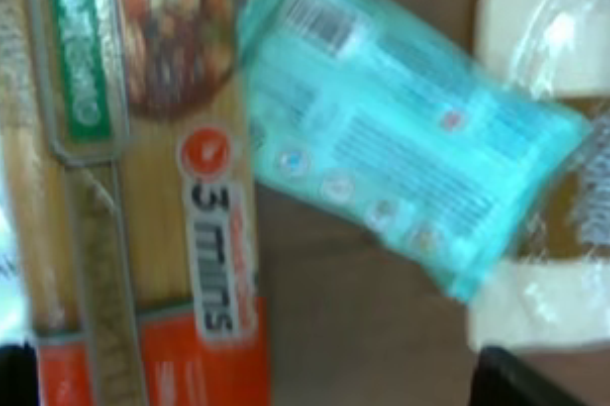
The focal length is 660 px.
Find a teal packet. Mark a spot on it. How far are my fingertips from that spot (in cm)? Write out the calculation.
Where the fingertips would meet: pixel (251, 381), depth ≈ 9.5 cm
Teal packet: pixel (394, 140), depth ≈ 23.3 cm
Forward = object depth − fingertip depth = 23.3 − 9.5 = 13.8 cm
Right of the fingertips ≈ 5.1 cm
Down from the fingertips ≈ -3.5 cm
Straight-line distance = √(forward² + right² + down²) = √(13.8² + 5.1² + (-3.5)²) = 15.1 cm
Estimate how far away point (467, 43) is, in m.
0.26
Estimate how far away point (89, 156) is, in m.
0.20
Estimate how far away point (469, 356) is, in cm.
27.8
